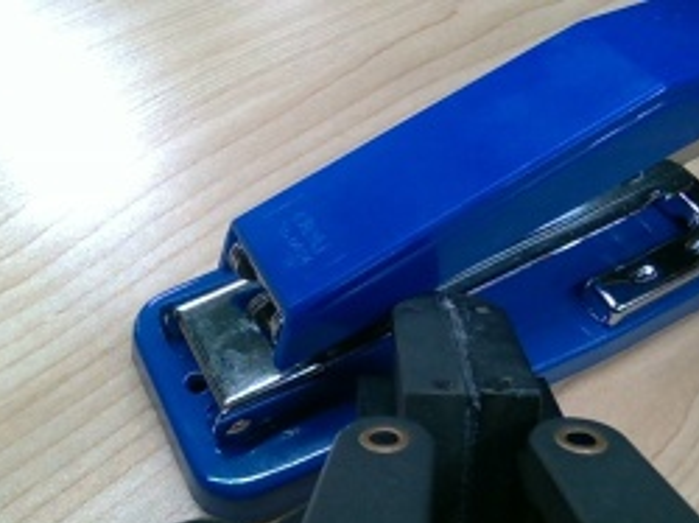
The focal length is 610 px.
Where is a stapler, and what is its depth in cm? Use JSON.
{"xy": [515, 202], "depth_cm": 9.8}
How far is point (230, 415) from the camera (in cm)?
10.0
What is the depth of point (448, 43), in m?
0.20
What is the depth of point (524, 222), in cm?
10.3
